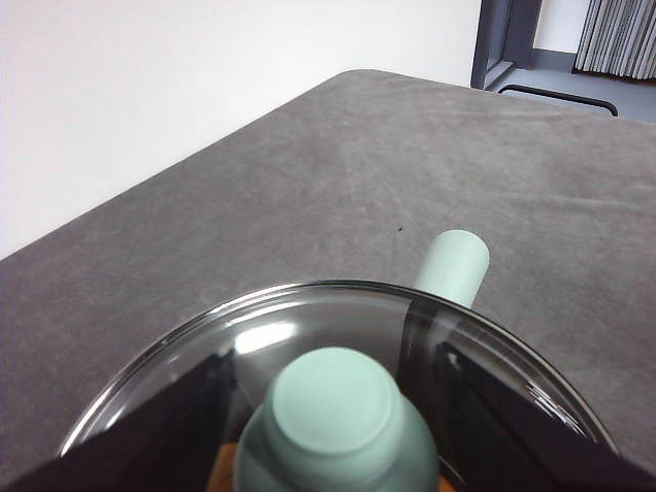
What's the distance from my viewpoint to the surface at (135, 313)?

37.6 cm from the camera.

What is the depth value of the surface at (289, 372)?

It's 10.3 cm away.

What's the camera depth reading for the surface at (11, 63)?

Depth: 39.2 cm.

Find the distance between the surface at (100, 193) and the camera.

Its depth is about 49.6 cm.

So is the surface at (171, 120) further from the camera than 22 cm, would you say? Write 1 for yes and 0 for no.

1

